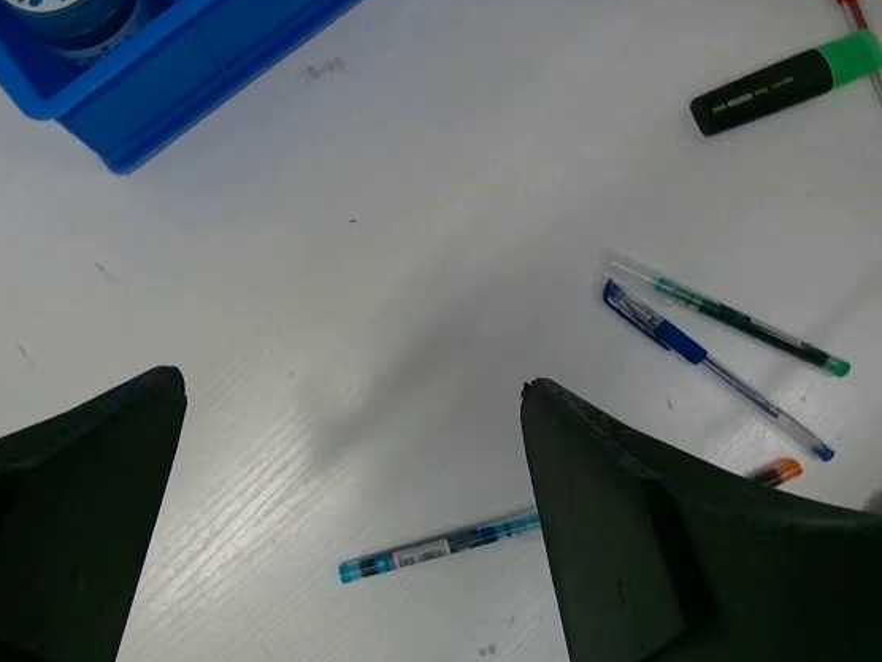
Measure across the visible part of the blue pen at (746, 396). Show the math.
True size ~ 14.8 cm
Endpoints: (604, 288), (830, 460)
Size in the image = sqrt((830 - 604)**2 + (460 - 288)**2) = 284 px
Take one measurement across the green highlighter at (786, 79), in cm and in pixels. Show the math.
True size ~ 2.5 cm
Endpoints: (780, 62), (796, 104)
Size in the image = sqrt((796 - 780)**2 + (104 - 62)**2) = 45 px
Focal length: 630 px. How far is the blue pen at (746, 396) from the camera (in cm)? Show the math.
Depth = focal length * true size / size in the image = 630 * 14.8 / 284 = 32.8 cm
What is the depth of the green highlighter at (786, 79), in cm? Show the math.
Depth = focal length * true size / size in the image = 630 * 2.5 / 45 = 35.0 cm
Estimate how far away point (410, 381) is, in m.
0.345
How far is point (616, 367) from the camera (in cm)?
34.3
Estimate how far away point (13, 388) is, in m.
0.350
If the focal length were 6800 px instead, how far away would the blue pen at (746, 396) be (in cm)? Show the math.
Depth = focal length * true size / size in the image = 6800 * 14.8 / 284 = 354.4 cm
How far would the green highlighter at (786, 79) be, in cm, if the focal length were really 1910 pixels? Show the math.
Depth = focal length * true size / size in the image = 1910 * 2.5 / 45 = 106.1 cm
